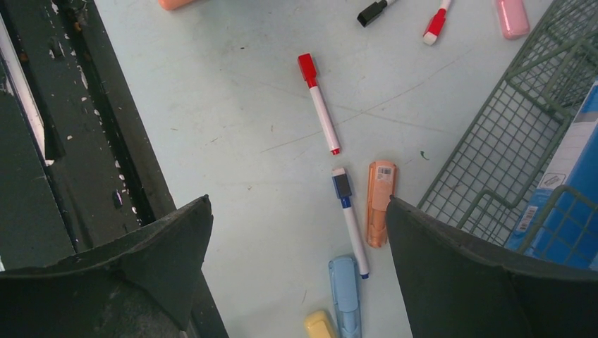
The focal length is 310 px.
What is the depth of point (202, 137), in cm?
29.8
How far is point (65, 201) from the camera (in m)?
0.28
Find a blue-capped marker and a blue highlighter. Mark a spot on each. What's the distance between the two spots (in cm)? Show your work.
Blue-capped marker: pixel (339, 174), depth ≈ 29.7 cm
Blue highlighter: pixel (341, 265), depth ≈ 29.0 cm
Gap in the image plane ≈ 8.7 cm
Depth gap = 29.7 - 29.0 = 0.7 cm
Total distance = √(gap in the image plane² + depth gap²) = √(8.7² + 0.7²) = 8.7 cm
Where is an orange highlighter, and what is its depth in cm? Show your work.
Location: (383, 168)
Edges: (378, 247), (384, 160)
Span in the image = √((384 - 378)² + (247 - 160)²) = 87 px
True span ≈ 8.5 cm
Distance from the camera = focal length · true span / span in the image = 310 · 8.5 / 87 = 30.3 cm
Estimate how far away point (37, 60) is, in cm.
28.6
